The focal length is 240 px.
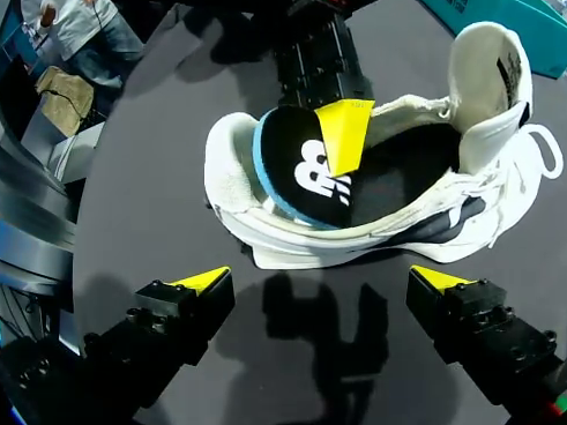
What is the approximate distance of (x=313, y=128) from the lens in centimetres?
11.6

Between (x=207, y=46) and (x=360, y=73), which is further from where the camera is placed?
(x=207, y=46)

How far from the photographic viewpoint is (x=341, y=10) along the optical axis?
9.2cm

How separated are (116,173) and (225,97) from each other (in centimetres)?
17.5

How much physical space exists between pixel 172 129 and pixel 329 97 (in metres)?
0.233

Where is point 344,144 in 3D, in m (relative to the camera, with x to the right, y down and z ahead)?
(0.029, -0.032, 0.112)

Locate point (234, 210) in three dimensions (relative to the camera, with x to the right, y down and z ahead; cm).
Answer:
(-2.3, -0.1, 11.6)

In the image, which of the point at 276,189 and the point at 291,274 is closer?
the point at 276,189

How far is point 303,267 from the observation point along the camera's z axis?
190mm

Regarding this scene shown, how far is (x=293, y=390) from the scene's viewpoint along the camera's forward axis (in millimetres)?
164

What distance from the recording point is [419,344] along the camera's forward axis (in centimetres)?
15.9

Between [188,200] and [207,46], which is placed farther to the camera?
[207,46]

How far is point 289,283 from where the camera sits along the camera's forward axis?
0.638 ft

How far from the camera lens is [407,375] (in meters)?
0.151

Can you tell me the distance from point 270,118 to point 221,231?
13.7 cm

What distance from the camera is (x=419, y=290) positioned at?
0.088m

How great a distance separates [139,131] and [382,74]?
33.1cm
